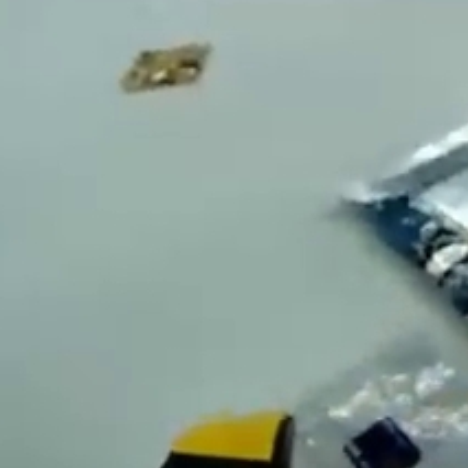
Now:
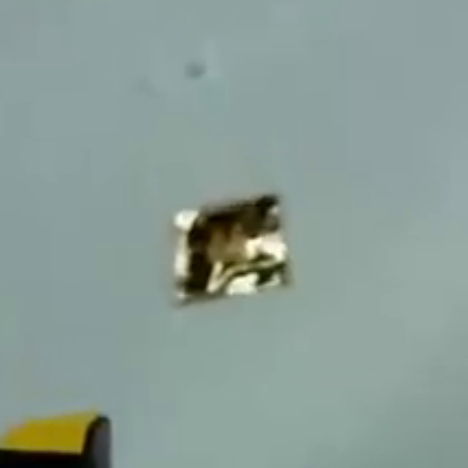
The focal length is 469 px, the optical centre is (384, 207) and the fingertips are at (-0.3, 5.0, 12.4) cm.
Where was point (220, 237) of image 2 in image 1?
[162, 60]
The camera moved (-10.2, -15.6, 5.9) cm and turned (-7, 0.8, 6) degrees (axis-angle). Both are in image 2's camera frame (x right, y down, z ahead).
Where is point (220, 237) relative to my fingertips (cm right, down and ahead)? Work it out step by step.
Same point in image 1: (162, 60)
Lens distortion: too large to triangulate
Estimated depth ≈ 25.7 cm
Right of the camera ≈ -9.4 cm
Down from the camera ≈ 1.8 cm
Offset = (right, down, depth) − fingertips = (-9.4, 1.8, 25.7) − (-0.3, 5.0, 12.4) = (-9.1, -3.2, 13.3) cm
Is that point where the fingertips would close? no
